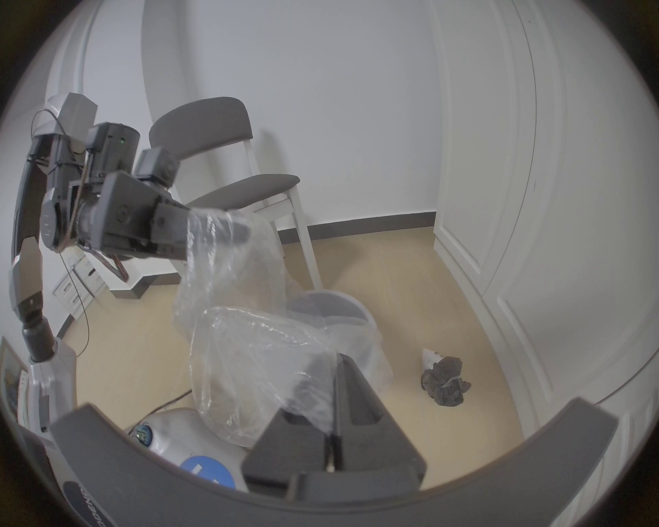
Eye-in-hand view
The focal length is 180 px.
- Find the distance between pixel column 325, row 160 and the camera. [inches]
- 29.8 inches
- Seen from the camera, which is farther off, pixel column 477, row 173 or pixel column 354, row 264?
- pixel column 354, row 264
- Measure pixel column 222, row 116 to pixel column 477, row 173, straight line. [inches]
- 34.4 inches
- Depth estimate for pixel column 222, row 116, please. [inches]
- 18.8 inches
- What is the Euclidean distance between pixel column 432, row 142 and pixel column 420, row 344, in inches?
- 34.0 inches
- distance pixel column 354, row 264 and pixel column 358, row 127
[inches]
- 24.3 inches
